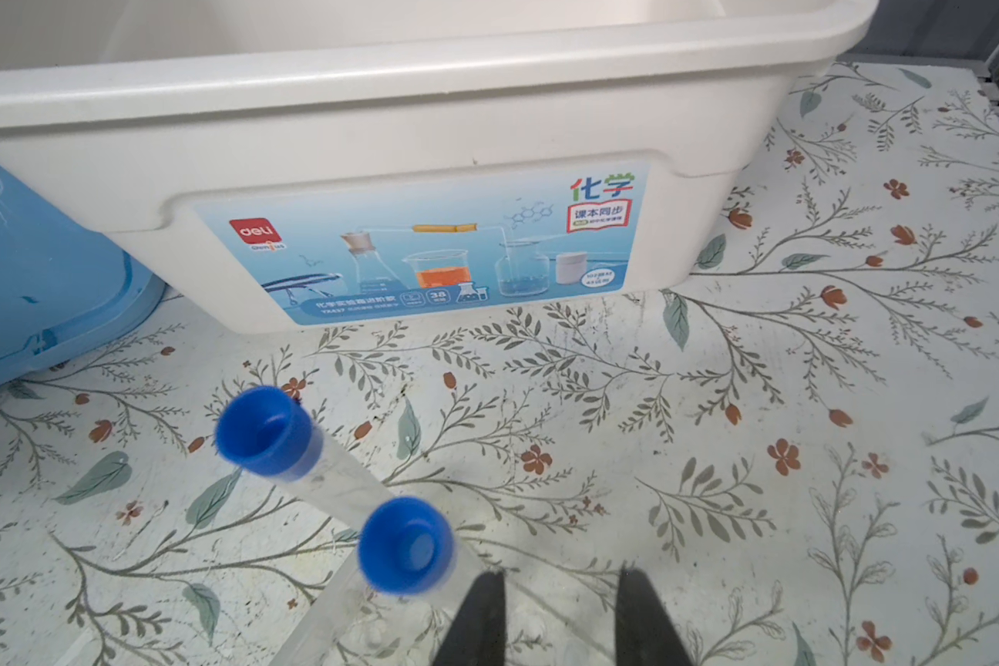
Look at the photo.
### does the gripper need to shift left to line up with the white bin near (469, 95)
yep

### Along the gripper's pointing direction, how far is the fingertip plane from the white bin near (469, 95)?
about 11.0 cm

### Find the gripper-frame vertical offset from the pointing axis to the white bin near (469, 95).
6.9 cm up

